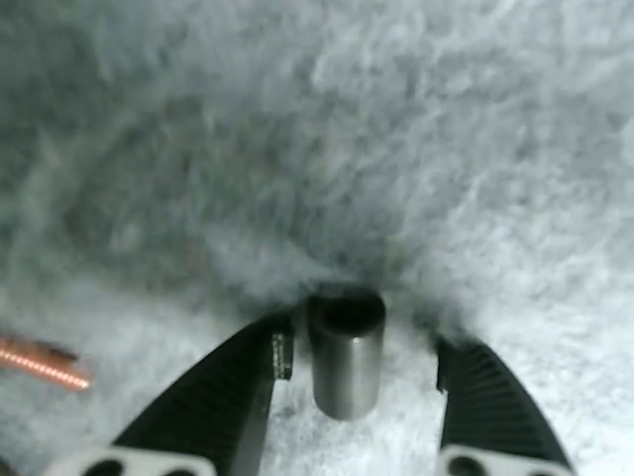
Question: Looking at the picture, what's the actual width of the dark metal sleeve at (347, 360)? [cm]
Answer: ~1.7 centimeters.

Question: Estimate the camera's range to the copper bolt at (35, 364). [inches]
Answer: ~4.9 inches.

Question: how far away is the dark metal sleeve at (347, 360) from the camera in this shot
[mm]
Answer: ~110 millimeters.

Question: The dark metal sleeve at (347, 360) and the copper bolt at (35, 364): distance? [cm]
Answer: ~8.7 centimeters.

